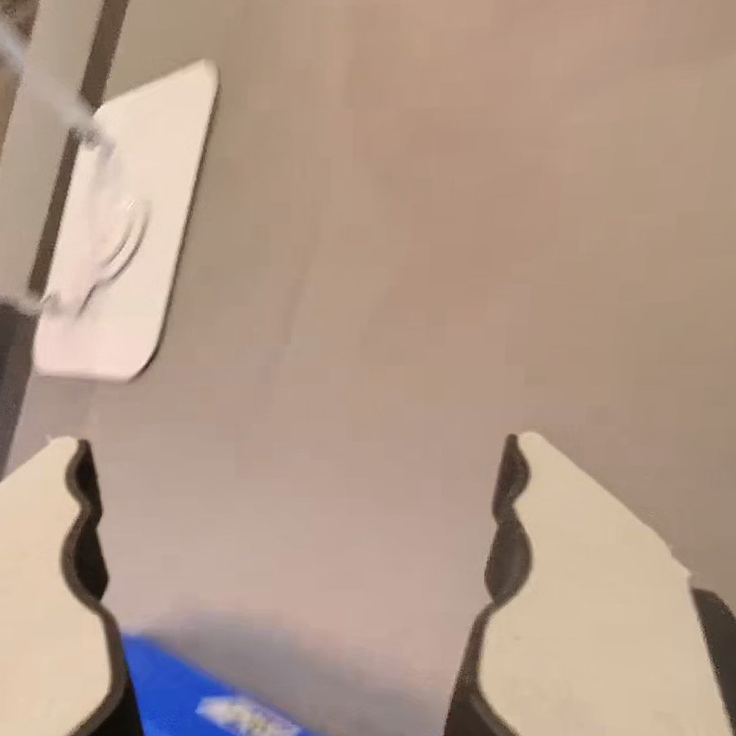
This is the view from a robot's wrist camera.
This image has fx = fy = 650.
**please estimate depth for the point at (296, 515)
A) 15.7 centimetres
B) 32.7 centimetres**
B

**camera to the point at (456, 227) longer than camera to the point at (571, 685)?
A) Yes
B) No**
A

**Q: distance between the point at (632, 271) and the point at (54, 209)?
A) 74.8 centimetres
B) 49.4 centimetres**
B

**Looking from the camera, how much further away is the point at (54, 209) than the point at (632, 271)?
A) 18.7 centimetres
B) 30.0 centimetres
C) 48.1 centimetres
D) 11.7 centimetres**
B

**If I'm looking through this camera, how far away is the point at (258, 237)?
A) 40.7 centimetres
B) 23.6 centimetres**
A

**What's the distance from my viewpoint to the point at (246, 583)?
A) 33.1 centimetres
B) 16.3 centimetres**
A

